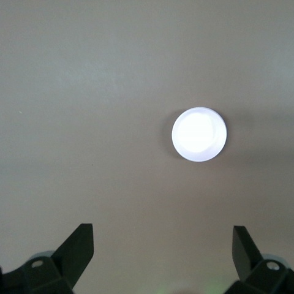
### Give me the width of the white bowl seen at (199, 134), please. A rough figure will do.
It measures about 13cm.

